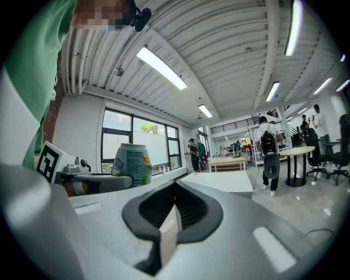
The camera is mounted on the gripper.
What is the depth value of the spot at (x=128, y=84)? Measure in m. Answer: Its depth is about 1.654 m.
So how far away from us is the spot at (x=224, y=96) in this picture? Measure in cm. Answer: 245.7 cm, roughly.
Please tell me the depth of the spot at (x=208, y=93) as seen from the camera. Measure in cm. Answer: I'd say 230.5 cm.
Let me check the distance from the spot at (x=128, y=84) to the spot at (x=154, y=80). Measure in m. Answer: Around 0.662 m.
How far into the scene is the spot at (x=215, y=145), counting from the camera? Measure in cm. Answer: That's 555.8 cm.
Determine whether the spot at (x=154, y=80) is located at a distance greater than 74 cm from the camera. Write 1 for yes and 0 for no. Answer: 1
